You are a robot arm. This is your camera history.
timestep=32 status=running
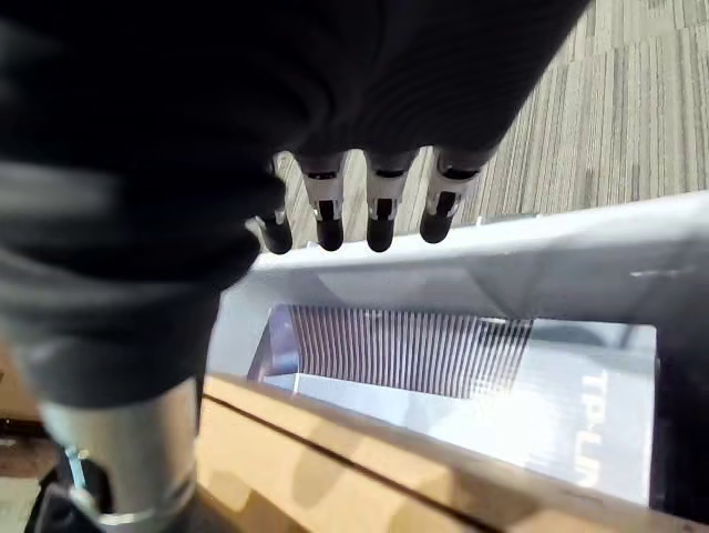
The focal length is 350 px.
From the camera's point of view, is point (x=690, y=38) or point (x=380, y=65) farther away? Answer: Point (x=690, y=38)
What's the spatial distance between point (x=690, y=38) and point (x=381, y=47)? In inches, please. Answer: 34.5 inches
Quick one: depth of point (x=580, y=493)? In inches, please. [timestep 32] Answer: 5.4 inches
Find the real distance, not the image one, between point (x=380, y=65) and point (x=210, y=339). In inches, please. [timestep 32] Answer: 2.5 inches
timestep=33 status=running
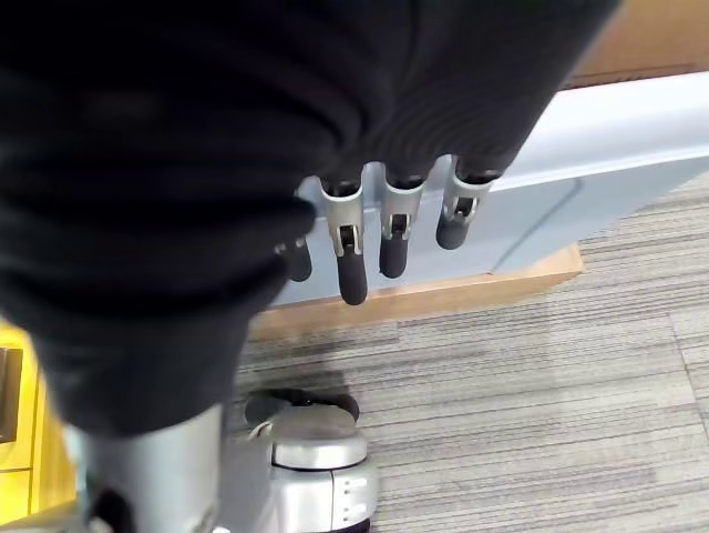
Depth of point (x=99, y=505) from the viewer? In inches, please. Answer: 2.9 inches
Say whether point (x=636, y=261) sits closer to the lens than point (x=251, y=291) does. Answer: No
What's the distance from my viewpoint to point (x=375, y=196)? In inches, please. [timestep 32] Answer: 6.1 inches
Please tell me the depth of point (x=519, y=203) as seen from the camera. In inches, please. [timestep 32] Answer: 27.4 inches
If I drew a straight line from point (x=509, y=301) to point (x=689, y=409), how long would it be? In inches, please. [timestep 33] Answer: 10.9 inches
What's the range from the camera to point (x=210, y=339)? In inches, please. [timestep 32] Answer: 3.0 inches
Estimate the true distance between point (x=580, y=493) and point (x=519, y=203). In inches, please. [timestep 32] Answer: 26.1 inches
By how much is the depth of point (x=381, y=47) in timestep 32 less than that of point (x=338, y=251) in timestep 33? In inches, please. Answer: 3.9 inches
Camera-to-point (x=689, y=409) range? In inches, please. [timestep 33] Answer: 18.9 inches
